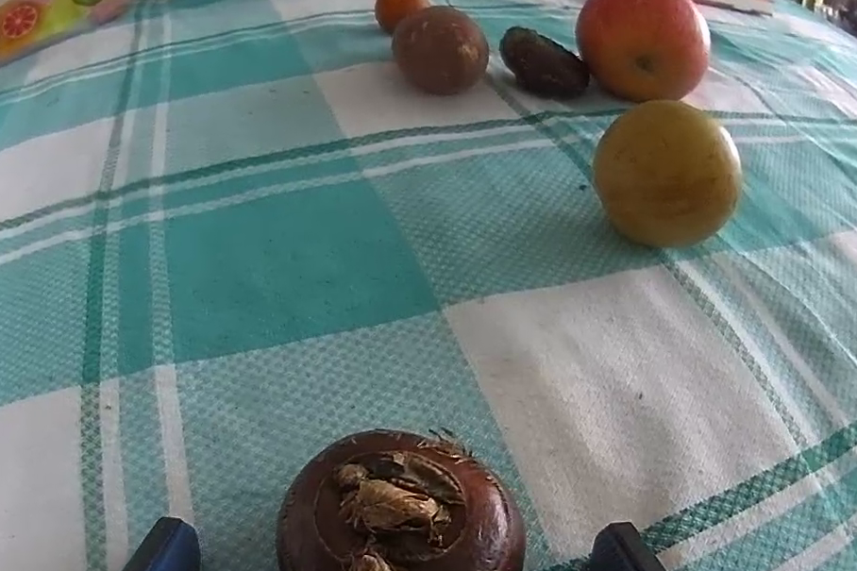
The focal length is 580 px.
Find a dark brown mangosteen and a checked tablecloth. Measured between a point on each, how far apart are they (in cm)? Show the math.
Dark brown mangosteen: at (401, 549), depth: about 9.3 cm
Checked tablecloth: at (267, 260), depth: about 17.3 cm
Difference across the image: about 7.5 cm
Depth difference = 17.3 - 9.3 = 8.0 cm
Distance = sqrt(difference across the image^2 + depth difference^2) = sqrt(7.5^2 + 8.0^2) = 11.0 cm
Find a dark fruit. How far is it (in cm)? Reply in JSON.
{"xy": [546, 63], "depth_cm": 23.5}
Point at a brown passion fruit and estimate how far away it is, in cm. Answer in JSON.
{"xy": [439, 49], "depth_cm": 21.7}
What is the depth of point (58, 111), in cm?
25.4
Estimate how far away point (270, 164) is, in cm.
20.7
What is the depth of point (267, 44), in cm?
29.2
